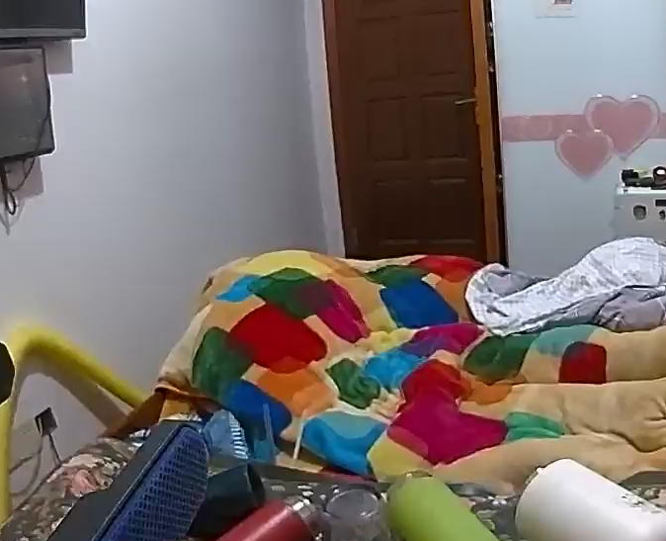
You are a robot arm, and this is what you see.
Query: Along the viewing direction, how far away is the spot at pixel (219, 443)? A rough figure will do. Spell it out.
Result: ninety-four centimetres
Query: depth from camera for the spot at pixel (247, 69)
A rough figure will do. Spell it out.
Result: two hundred sixty-three centimetres
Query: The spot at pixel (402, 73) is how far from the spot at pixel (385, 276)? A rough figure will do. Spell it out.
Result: one hundred eighty-eight centimetres
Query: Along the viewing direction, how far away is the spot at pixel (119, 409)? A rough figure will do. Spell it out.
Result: one hundred eighty-six centimetres
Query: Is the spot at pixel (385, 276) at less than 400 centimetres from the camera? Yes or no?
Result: yes
